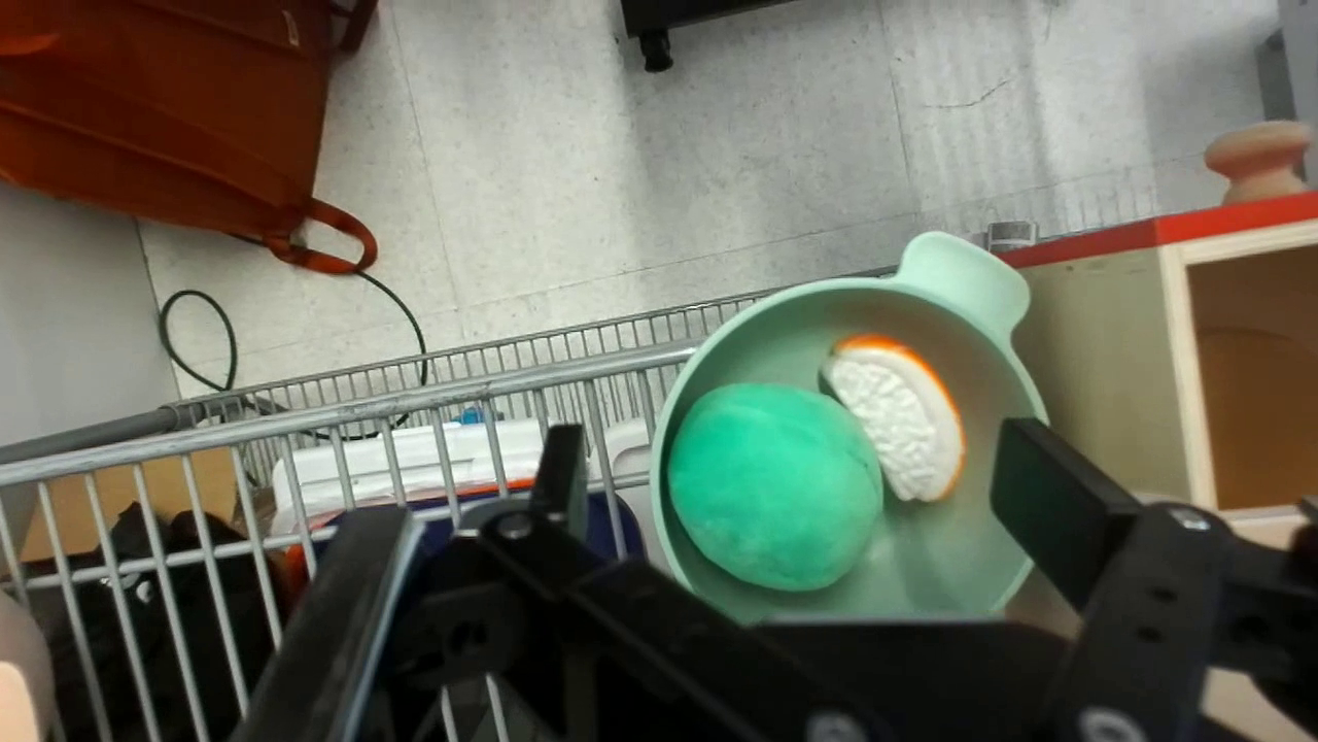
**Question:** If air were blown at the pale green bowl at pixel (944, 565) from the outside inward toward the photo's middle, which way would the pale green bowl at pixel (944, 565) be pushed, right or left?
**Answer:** left

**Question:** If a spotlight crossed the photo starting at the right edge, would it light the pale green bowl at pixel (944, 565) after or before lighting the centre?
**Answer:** before

